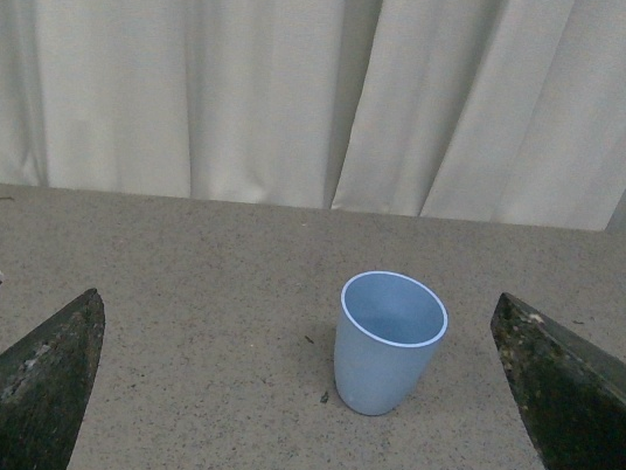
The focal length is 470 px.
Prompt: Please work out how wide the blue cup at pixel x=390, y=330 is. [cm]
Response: 7.0 centimeters

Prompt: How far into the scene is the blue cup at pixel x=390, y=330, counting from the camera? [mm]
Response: 403 millimeters

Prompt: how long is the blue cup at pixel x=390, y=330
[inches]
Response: 4.5 inches

